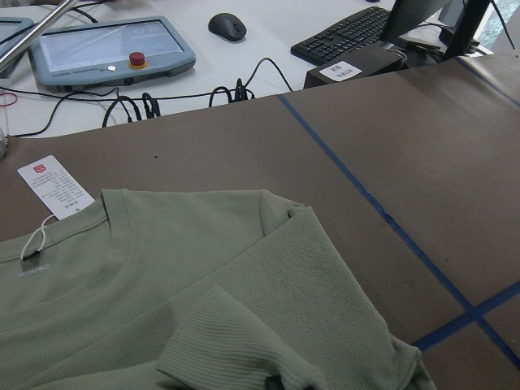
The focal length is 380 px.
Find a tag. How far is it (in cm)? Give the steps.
Location: (55, 187)
Endpoints: (40, 199), (69, 173)
Size in the image = √((69 - 40)² + (199 - 173)²) = 39 px
True size ≈ 4.2 cm
Distance = focal length × true size / size in the image = 380 × 4.2 / 39 = 40.9 cm
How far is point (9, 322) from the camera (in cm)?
30.7
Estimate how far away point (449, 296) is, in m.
0.37
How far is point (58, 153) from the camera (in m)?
0.45
